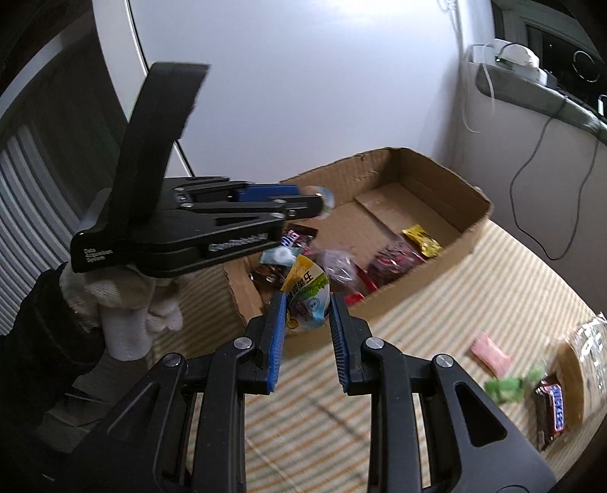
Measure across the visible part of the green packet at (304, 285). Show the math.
Physical span ≈ 4.2 cm
Edges: (300, 254), (311, 329)
Span in the image = √((311 − 300)² + (329 − 254)²) = 76 px
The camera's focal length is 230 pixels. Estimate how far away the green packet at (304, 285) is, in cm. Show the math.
Depth = focal length × physical span ÷ span in the image = 230 × 4.2 ÷ 76 = 12.7 cm
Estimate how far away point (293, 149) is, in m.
0.307
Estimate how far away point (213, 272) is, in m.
0.267
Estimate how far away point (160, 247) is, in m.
0.084
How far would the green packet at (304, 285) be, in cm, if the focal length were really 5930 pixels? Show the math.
Depth = focal length × physical span ÷ span in the image = 5930 × 4.2 ÷ 76 = 327.7 cm
